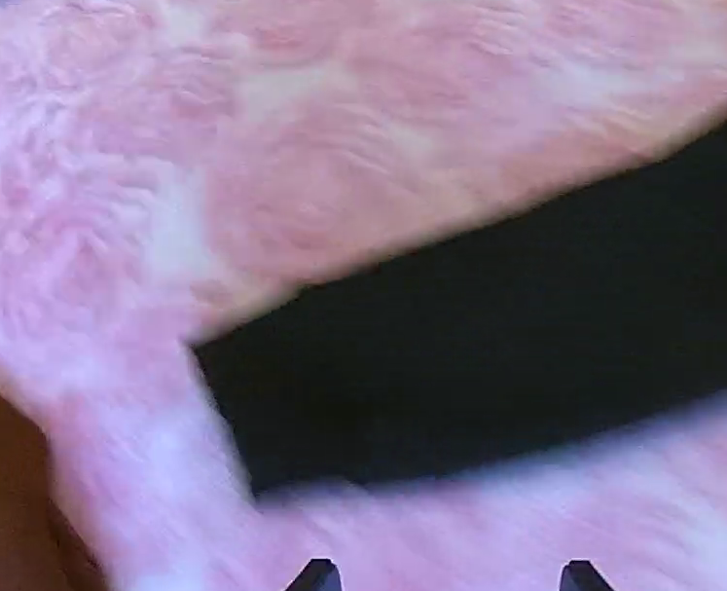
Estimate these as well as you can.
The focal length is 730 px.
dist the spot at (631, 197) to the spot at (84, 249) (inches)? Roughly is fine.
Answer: 12 in.
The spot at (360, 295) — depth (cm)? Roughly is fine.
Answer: 32 cm.
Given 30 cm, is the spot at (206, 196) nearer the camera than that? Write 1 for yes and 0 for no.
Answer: 0
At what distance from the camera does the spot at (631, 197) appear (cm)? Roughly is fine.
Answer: 34 cm.
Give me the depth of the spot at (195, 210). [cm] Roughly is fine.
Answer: 40 cm.
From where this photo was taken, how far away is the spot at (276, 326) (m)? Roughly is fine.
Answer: 0.32 m.
